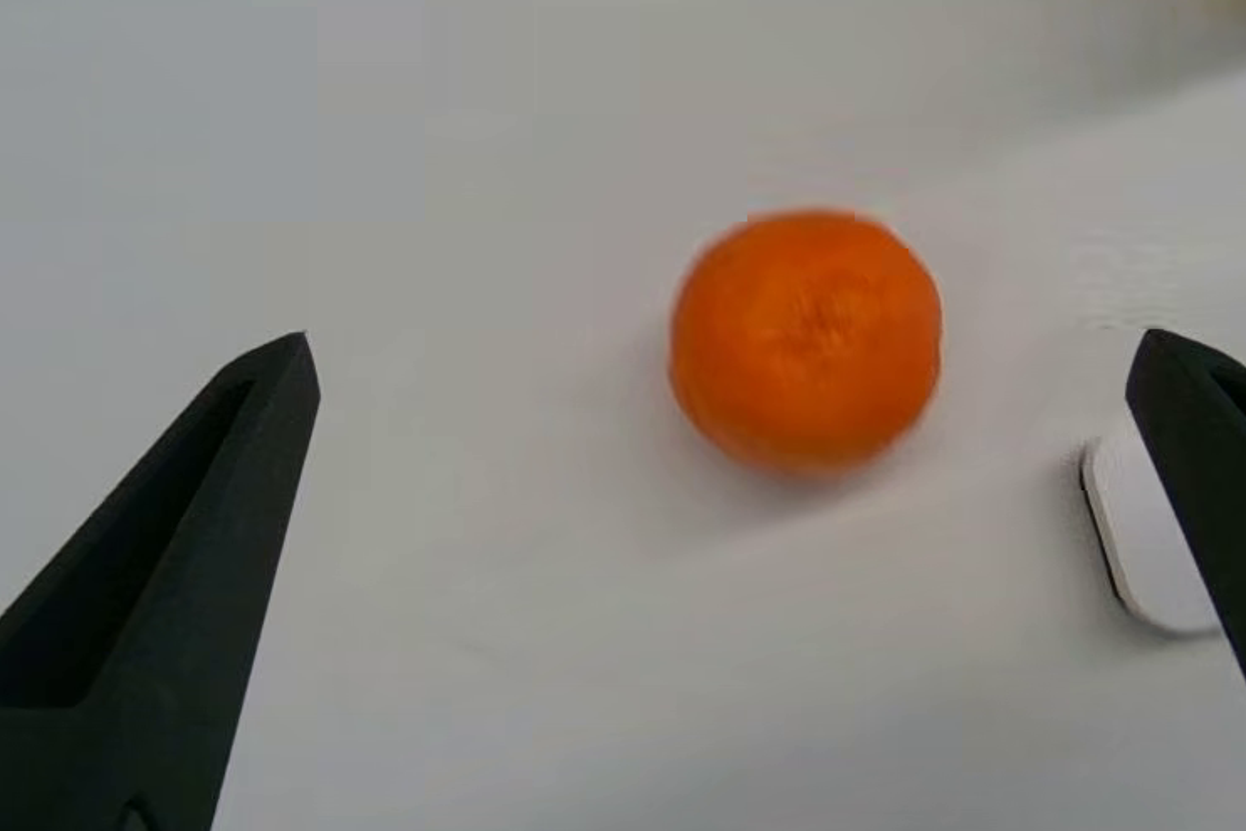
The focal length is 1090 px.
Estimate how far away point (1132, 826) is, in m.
0.307
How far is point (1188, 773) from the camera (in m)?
0.308
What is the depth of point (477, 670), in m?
0.326
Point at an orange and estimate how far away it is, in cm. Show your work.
Location: (808, 339)
Opposite edges: (669, 343), (941, 343)
Span in pixels = 941 - 669 = 272 px
Actual span: about 6.8 cm
Depth = focal length * actual span / span in pixels = 1090 * 6.8 / 272 = 27.2 cm
